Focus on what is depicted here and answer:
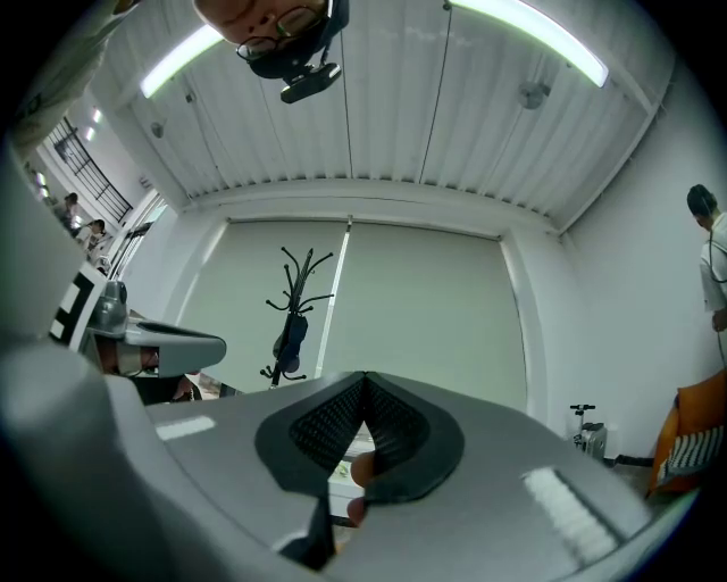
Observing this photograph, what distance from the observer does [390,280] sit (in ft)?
4.768

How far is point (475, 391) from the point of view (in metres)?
1.021

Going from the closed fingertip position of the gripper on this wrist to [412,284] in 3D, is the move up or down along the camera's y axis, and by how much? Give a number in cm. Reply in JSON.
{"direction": "up", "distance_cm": 6.3}

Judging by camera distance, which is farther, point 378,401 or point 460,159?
point 460,159

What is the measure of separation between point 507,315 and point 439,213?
3.911 ft

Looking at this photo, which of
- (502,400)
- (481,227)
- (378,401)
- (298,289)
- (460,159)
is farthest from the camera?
(481,227)

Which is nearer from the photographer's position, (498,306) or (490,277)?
(498,306)

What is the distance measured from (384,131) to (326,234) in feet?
3.685

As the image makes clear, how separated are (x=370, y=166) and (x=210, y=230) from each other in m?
2.086

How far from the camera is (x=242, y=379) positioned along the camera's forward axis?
108.2 centimetres

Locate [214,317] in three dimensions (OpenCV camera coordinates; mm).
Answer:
(-1457, 306, 1310)

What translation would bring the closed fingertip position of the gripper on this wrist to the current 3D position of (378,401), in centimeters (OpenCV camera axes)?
(1.5, 1.8, -1.3)

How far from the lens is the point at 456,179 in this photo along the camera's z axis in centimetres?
147.7

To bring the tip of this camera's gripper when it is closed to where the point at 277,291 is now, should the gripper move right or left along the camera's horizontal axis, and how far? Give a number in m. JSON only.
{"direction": "left", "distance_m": 0.778}

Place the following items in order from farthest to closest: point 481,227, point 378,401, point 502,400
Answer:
point 481,227 → point 502,400 → point 378,401

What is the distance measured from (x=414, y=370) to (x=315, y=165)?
2.119 metres

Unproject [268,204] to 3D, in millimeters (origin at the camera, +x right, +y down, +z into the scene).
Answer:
(-1158, -974, 1762)

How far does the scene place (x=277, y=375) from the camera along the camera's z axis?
68.2 centimetres

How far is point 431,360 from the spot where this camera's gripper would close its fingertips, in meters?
1.250

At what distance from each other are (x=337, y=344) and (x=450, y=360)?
0.849m

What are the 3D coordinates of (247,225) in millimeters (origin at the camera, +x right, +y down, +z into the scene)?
(-1512, -766, 1855)

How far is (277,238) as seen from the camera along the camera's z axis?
1.715m

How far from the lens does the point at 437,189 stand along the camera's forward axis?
1.587m

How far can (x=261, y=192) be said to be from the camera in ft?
5.512

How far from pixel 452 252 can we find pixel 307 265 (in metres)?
1.366

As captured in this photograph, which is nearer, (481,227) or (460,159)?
(460,159)

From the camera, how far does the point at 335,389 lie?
0.088m
